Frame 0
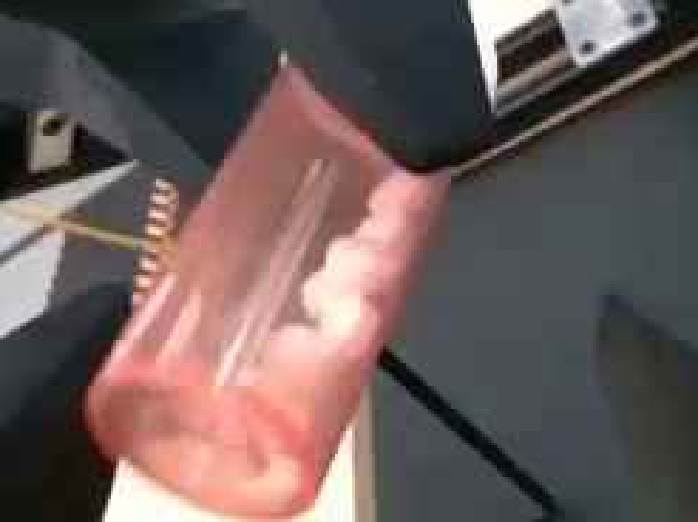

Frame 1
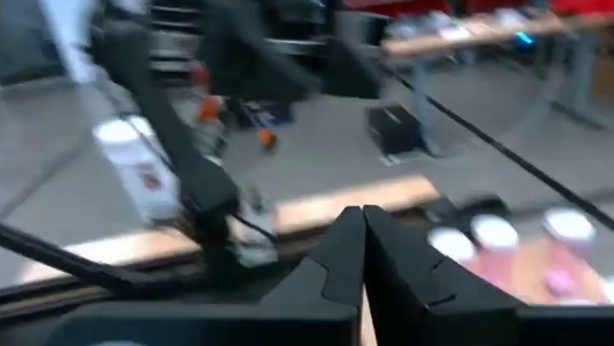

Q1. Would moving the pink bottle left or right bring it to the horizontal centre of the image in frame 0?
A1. right

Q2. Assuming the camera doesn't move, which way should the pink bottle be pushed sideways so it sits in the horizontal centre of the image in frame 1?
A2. left

